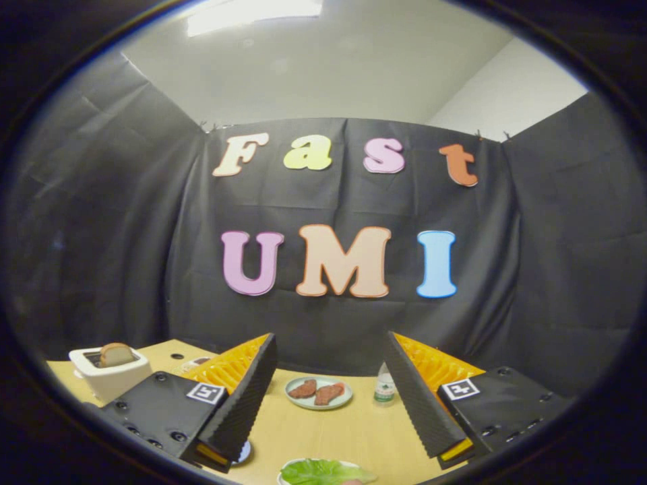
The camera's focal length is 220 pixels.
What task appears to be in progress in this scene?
Preparing or arranging food
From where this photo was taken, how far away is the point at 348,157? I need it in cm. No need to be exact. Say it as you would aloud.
Ninety-six centimetres.
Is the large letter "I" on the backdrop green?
No, it is blue.
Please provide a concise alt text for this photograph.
Two gripper fingers extend over a wooden table set with food, before a black curtain bearing colorful letters.
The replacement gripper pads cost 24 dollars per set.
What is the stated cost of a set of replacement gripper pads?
24 dollars
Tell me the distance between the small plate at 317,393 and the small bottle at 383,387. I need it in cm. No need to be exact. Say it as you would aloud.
Twenty centimetres.
